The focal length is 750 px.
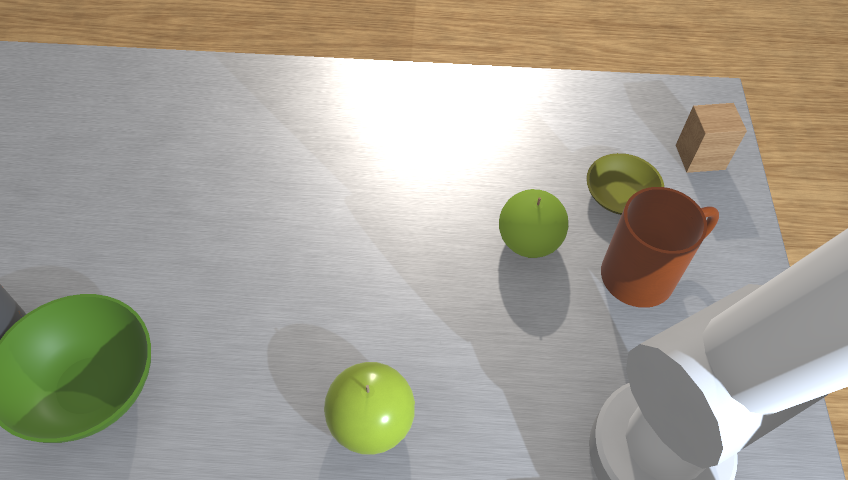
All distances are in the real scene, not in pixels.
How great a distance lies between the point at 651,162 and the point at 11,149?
722mm

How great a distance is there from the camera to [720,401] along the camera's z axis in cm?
45.8

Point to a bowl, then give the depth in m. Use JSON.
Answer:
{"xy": [620, 179], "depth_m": 0.827}

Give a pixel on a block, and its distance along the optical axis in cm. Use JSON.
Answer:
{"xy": [710, 137], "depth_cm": 79.1}

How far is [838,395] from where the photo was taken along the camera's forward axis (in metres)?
1.563

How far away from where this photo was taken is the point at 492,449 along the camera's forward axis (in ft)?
2.159

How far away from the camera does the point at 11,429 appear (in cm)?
60.9

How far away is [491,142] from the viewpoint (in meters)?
0.859

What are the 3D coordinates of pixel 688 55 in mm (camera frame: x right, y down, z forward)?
(757, -528, 2136)

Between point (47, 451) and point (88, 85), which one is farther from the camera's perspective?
point (88, 85)

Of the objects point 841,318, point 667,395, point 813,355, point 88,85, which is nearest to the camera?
point 841,318

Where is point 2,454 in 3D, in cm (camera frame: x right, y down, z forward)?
(-36.5, 18.6, 64.7)

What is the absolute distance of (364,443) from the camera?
1.995 feet

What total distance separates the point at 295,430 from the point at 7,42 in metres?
0.644

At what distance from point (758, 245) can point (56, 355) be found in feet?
2.313

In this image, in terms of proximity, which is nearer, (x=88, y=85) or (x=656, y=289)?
(x=656, y=289)

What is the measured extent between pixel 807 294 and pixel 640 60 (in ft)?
6.165

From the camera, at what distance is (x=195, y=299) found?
2.416ft

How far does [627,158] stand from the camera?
0.825m
